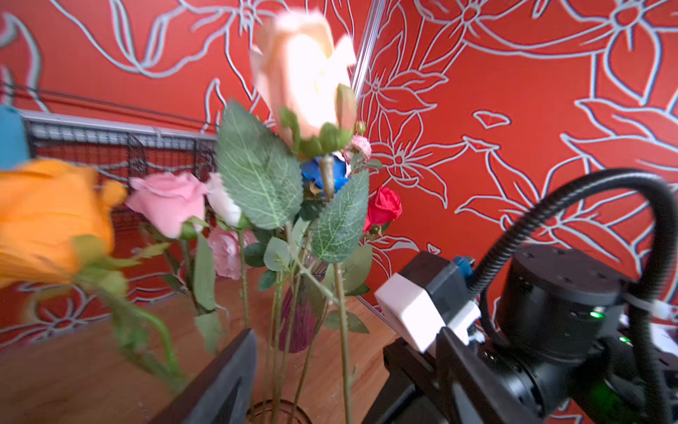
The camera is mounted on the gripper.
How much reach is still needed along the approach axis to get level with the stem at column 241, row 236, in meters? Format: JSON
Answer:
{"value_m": 0.154}
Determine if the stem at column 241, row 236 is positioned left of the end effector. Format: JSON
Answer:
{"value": true}
